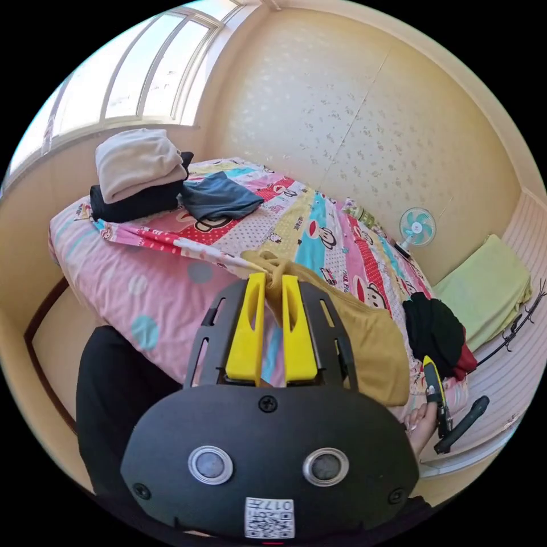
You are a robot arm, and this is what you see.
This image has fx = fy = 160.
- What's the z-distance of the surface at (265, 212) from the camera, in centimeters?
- I'd estimate 76.6 centimeters.
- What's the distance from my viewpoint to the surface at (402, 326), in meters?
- I'd estimate 0.578 meters.
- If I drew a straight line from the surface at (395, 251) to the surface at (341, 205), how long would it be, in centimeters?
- Looks like 75.9 centimeters.
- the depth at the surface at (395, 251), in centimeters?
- Estimated at 138.1 centimeters.
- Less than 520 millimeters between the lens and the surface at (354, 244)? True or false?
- False.
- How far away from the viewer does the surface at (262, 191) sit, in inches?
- Close to 40.3 inches.
